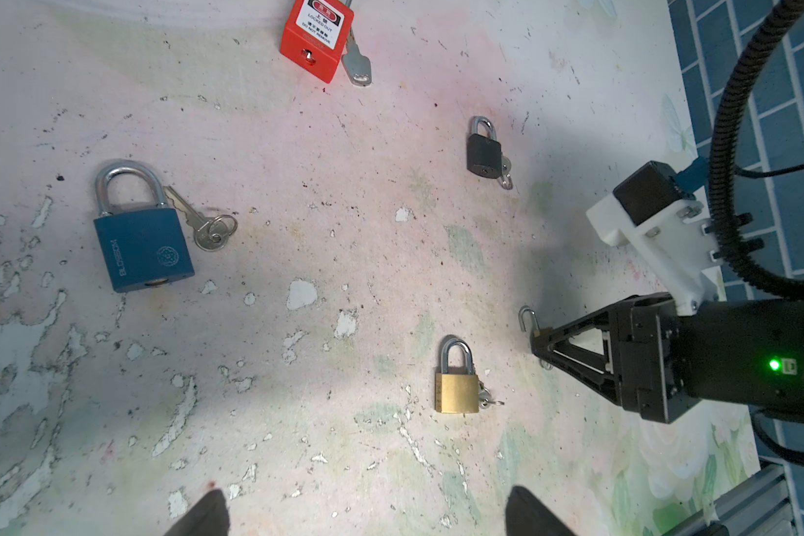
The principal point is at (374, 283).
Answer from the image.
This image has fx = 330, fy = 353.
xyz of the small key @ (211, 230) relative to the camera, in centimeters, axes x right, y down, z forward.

[-9.1, -4.6, 19.7]

